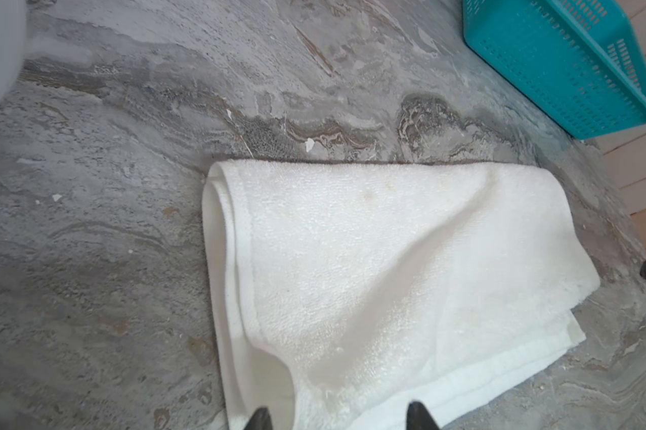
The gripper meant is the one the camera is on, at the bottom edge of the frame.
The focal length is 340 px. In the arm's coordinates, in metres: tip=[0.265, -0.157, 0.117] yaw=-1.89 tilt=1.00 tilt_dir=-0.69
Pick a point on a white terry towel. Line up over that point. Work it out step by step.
White terry towel: pixel (400, 283)
Spot straight below the gripper: (235, 414)
Gap right in the image ≈ 0.097 m
Gap up in the image ≈ 0.073 m
Image right, in the arm's axes = (cos(yaw), sin(yaw)) = (cos(-1.89), sin(-1.89)) = (-0.314, -0.949)
Image up, in the arm's axes = (-sin(yaw), cos(yaw)) = (0.949, -0.314)
Move = gap right × image right + gap up × image up = 0.097 × (-0.314, -0.949) + 0.073 × (0.949, -0.314) = (0.039, -0.115) m
Target = tip + move = (0.265, -0.157) + (0.039, -0.115) = (0.304, -0.272) m
Distance to move = √(0.039² + (-0.115)²) = 0.121 m
Lined up to begin with (within 0.02 m)? 0.121 ≥ 0.02, so no
